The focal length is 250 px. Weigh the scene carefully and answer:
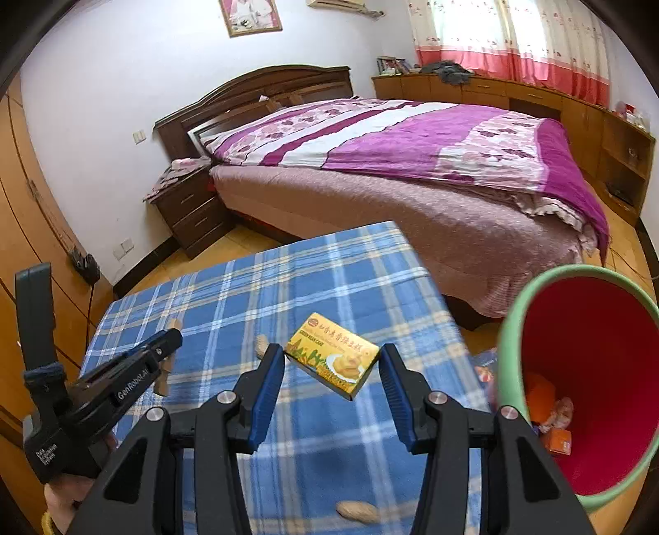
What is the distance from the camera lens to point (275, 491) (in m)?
0.140

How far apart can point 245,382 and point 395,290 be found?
7.98 inches

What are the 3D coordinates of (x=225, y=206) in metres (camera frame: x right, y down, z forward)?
(-0.725, -0.552, 1.584)

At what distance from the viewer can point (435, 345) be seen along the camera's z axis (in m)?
0.202

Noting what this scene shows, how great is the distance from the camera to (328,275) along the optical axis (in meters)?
0.295

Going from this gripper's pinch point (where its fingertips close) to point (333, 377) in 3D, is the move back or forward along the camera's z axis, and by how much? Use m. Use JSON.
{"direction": "back", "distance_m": 0.023}

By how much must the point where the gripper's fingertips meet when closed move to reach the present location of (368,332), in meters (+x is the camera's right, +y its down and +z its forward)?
(0.034, 0.006, 0.100)

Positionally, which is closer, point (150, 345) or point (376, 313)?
point (150, 345)

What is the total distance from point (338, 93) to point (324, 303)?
9.003 feet

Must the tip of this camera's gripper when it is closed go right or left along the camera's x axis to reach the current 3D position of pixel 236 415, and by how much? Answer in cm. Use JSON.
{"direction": "left", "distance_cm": 3.1}

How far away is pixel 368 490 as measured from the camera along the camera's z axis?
132 mm

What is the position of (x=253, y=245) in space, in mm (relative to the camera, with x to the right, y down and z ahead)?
(-467, -242, 1462)

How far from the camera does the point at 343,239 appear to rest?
1.118 feet

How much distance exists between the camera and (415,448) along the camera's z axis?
6.1 cm

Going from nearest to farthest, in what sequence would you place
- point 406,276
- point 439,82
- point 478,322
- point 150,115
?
point 406,276 < point 478,322 < point 150,115 < point 439,82

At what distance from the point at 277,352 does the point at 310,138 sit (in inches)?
50.88

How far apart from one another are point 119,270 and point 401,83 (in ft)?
11.412

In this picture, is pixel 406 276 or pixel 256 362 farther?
pixel 406 276

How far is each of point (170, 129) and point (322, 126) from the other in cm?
111.5

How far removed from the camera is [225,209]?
1.587m

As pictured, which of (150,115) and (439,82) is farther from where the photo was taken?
(439,82)

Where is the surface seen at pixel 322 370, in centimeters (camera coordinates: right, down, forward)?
(-0.4, 3.8, 10.9)

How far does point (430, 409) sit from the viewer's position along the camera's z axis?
0.068 meters

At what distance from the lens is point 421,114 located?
3.879 ft

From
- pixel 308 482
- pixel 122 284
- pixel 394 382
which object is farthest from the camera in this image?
pixel 122 284

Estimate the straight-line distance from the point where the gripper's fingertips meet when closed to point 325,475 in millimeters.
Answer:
102

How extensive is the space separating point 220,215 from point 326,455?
1727mm
